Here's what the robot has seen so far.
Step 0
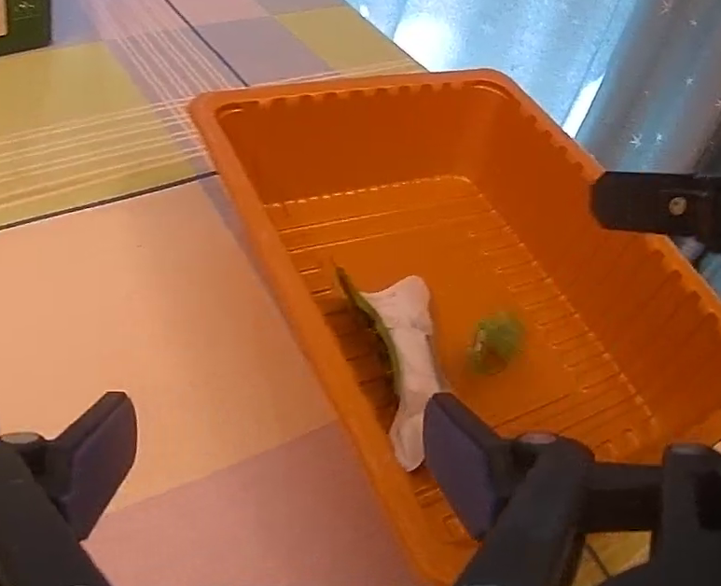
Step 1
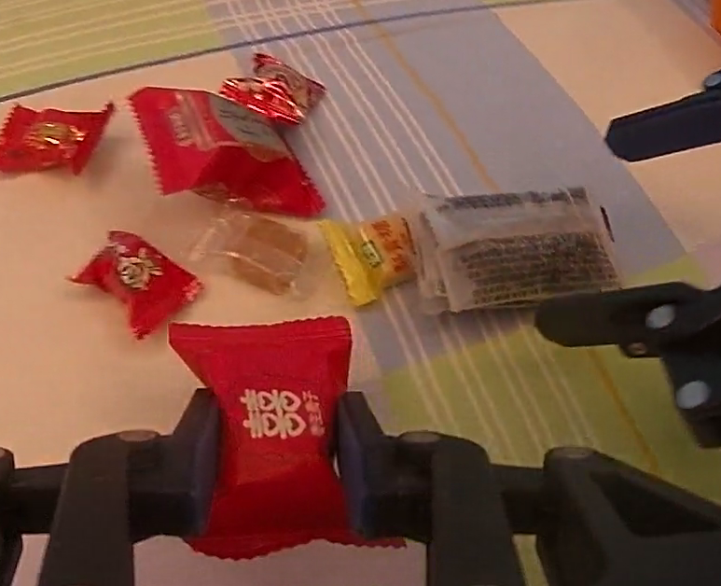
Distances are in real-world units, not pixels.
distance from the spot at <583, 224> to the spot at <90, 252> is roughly 0.178m
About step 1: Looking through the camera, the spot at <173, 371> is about 0.216m away.
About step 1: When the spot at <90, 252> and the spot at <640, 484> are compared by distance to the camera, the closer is the spot at <640, 484>.
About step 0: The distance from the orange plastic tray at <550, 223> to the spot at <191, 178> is 0.217m.
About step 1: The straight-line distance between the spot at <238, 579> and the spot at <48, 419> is 0.077m.
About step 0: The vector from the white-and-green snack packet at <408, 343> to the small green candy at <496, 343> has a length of 0.056m.
